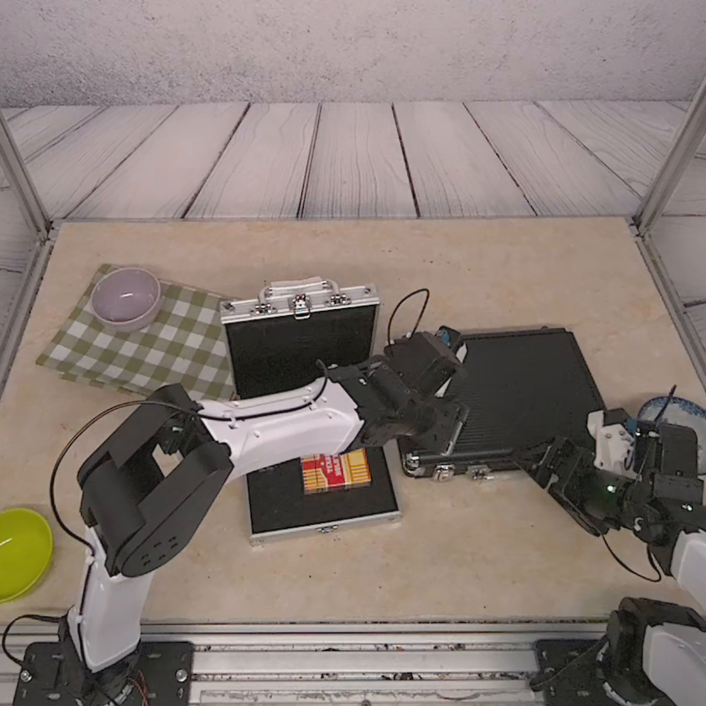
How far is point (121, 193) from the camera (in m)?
1.23
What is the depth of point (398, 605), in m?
0.80
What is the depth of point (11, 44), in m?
0.99
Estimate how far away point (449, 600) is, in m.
0.80
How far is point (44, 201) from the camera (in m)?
1.23
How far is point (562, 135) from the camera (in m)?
1.13
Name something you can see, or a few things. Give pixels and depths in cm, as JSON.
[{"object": "green white checkered cloth", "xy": [188, 344], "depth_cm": 105.2}, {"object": "lilac ceramic bowl", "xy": [124, 300], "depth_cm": 108.1}, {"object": "aluminium front rail", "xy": [245, 675], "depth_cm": 75.8}]
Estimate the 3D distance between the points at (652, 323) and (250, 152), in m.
0.75
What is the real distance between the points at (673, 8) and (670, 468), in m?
0.68
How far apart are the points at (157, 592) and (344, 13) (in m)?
0.85
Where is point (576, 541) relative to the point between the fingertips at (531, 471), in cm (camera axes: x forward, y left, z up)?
-2.6, -5.1, -8.3
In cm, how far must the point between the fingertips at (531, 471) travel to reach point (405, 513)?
18.0
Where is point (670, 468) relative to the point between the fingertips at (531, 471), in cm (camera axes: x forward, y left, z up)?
-19.3, -8.0, 6.5
